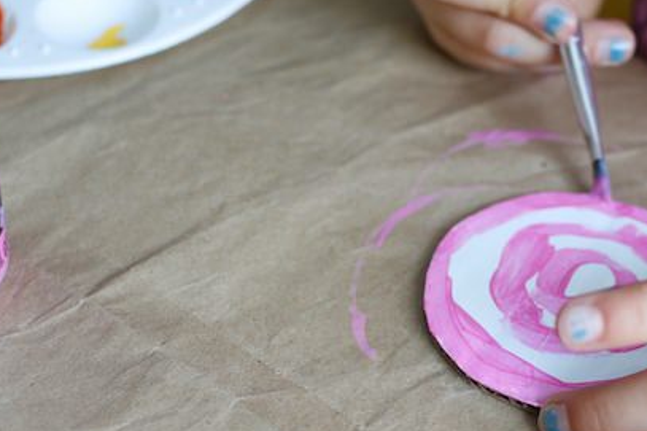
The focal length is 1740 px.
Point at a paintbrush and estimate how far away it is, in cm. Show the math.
Location: (587, 108)
Opposite edges: (571, 37), (606, 198)
Span in the image = √((606 − 571)² + (198 − 37)²) = 165 px
Real span ≈ 4.5 cm
Depth = focal length × real span ÷ span in the image = 1740 × 4.5 ÷ 165 = 47.5 cm
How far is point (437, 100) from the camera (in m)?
0.501
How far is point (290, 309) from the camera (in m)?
0.427
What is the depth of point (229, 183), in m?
0.464
